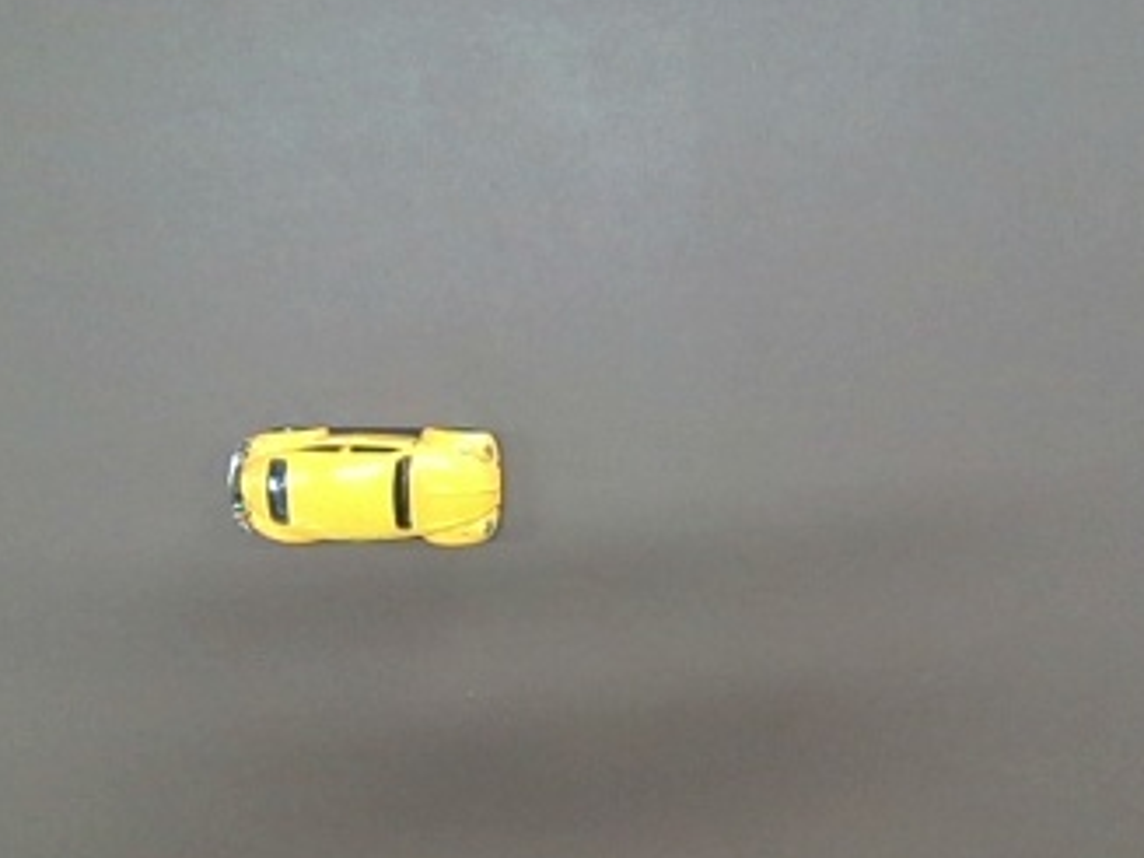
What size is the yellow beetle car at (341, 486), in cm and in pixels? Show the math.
Real span ≈ 10.8 cm
Edges: (229, 486), (498, 486)
Apparent span = 498 - 229 = 269 px
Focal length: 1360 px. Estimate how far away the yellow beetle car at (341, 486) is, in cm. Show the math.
Distance = focal length × real span / apparent span = 1360 × 10.8 / 269 = 54.6 cm
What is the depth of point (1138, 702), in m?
0.592
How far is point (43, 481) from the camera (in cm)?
56.6
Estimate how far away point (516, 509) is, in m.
0.573
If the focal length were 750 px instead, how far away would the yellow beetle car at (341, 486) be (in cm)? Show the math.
Distance = focal length × real span / apparent span = 750 × 10.8 / 269 = 30.1 cm
